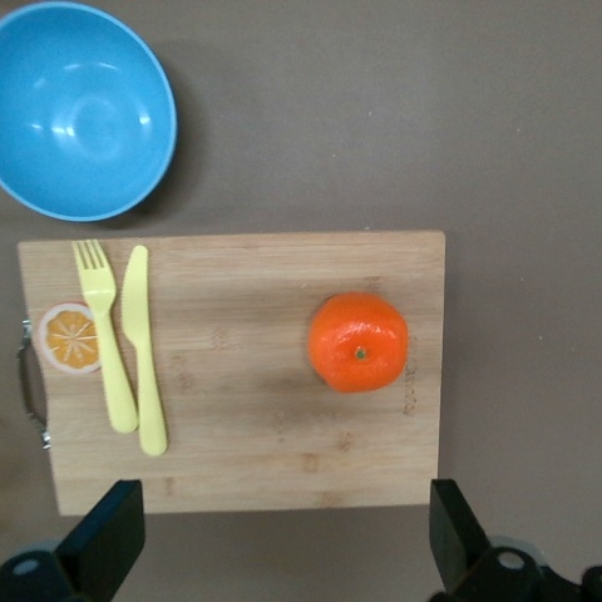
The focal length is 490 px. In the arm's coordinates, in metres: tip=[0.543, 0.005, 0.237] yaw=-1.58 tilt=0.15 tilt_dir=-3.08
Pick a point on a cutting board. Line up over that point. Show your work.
Cutting board: at (262, 438)
Where the gripper would land: (302, 314)
Gap right in the image ≈ -0.037 m
Gap up in the image ≈ -0.106 m
Image right, in the arm's axes = (cos(yaw), sin(yaw)) = (cos(-1.58), sin(-1.58)) = (-0.009, -1.000)
Image up, in the arm's axes = (-sin(yaw), cos(yaw)) = (1.000, -0.009)
Move = gap right × image right + gap up × image up = -0.037 × (-0.009, -1.000) + (-0.106) × (1.000, -0.009) = (-0.106, 0.038) m
Target = tip + move = (0.543, 0.005) + (-0.106, 0.038) = (0.437, 0.043) m
Length of the move = √((-0.106)² + 0.038²) = 0.113 m
Lined up before the move (within 0.02 m)? 0.113 ≥ 0.02, so no
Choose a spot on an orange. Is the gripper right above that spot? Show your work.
Orange: at (358, 331)
Where the gripper would land: (302, 314)
Gap right in the image ≈ 0.039 m
Gap up in the image ≈ 0.001 m
Image right, in the arm's axes = (cos(yaw), sin(yaw)) = (cos(-1.58), sin(-1.58)) = (-0.009, -1.000)
Image up, in the arm's axes = (-sin(yaw), cos(yaw)) = (1.000, -0.009)
Move = gap right × image right + gap up × image up = 0.039 × (-0.009, -1.000) + 0.001 × (1.000, -0.009) = (0.001, -0.039) m
Target = tip + move = (0.543, 0.005) + (0.001, -0.039) = (0.544, -0.034) m
Length of the move = √(0.001² + (-0.039)²) = 0.039 m
Lined up (within 0.02 m)? 0.039 ≥ 0.02, so no
